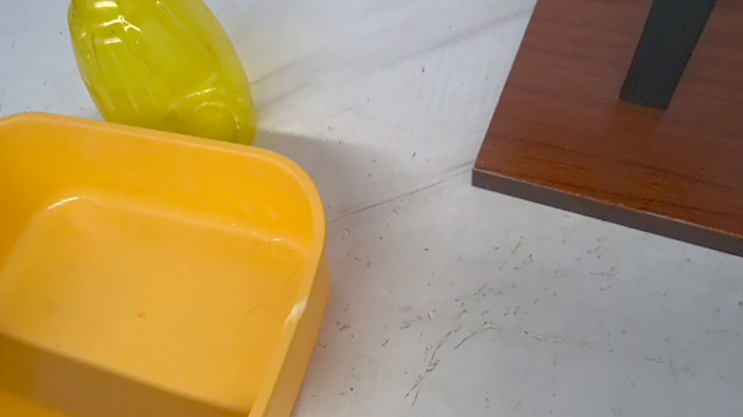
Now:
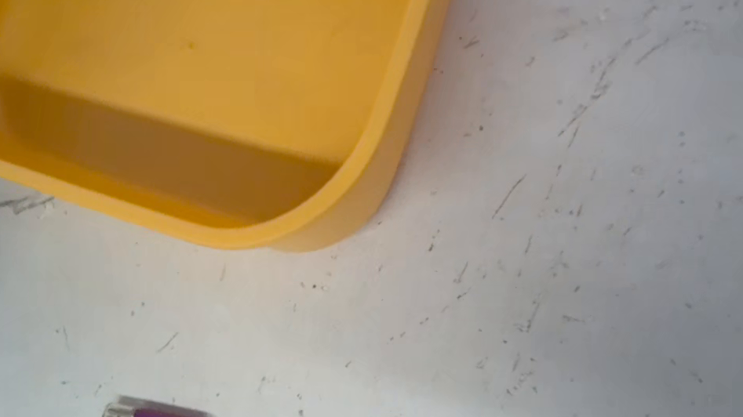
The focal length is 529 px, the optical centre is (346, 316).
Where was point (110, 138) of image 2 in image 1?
[67, 383]
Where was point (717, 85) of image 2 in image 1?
[507, 366]
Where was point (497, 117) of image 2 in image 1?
[362, 381]
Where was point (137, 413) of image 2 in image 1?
out of view
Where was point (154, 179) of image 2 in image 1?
out of view
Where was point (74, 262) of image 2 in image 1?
out of view
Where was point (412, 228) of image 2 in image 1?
out of view
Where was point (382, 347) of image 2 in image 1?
out of view
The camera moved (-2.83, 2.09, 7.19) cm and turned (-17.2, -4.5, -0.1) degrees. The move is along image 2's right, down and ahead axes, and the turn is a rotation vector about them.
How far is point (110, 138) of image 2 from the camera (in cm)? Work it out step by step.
In image 1: (67, 383)
Lens distortion: small, but non-square pixels can throw off triangulation
Depth ≈ 25.7 cm
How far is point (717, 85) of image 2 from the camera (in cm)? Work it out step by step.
In image 1: (507, 366)
Lens distortion: small, but non-square pixels can throw off triangulation
Depth ≈ 18.9 cm
